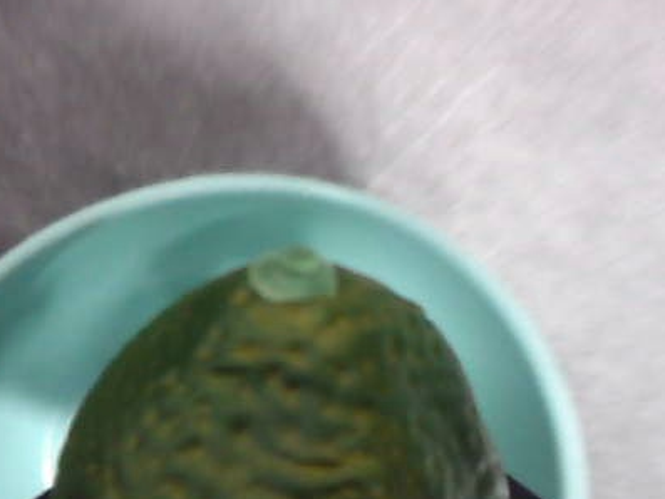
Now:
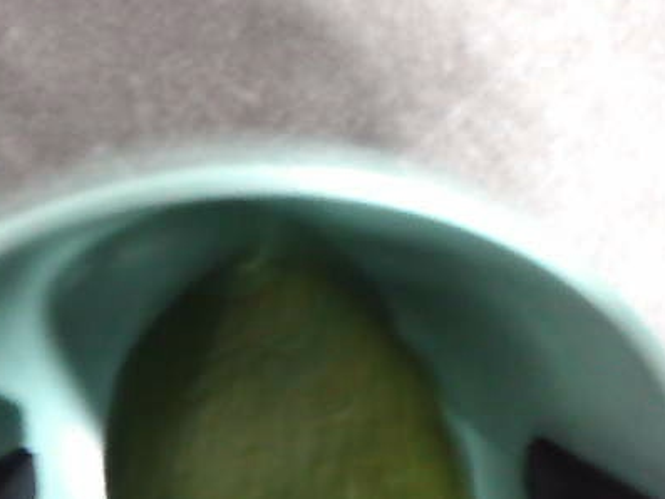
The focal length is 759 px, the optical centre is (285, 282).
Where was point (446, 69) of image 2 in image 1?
[365, 150]
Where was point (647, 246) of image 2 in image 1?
[540, 283]
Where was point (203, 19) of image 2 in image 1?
[174, 121]
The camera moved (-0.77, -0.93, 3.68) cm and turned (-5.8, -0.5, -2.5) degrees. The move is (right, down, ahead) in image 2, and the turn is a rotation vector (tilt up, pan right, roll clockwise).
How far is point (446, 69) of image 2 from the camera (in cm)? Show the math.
In image 1: (365, 150)
Lens distortion: small
With the camera's turn undone = (365, 150) rotated by (5.8, 0.5, 2.5) degrees = (381, 73)
Disparity in x = 381 − 446 = -65 px
Pixels from centre = 381 − 285 = 96 px
Depth = (focal length × move right − pixels from centre × move ahead) / disparity = (759 × (-0.77) − 96 × 3.68) / (-65) = (-584.43 − 353.28) / (-65) = -937.71 / (-65) = 14.4 cm
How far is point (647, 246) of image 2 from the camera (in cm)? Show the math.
In image 1: (540, 283)
Lens distortion: small
With the camera's turn undone = (540, 283) rotated by (5.8, 0.5, 2.5) degrees = (550, 217)
Disparity in x = 550 − 647 = -97 px
Pixels from centre = 550 − 285 = 265 px
Depth = (focal length × move right − pixels from centre × move ahead) / disparity = (759 × (-0.77) − 265 × 3.68) / (-97) = (-584.43 − 975.2) / (-97) = -1559.63 / (-97) = 16.1 cm
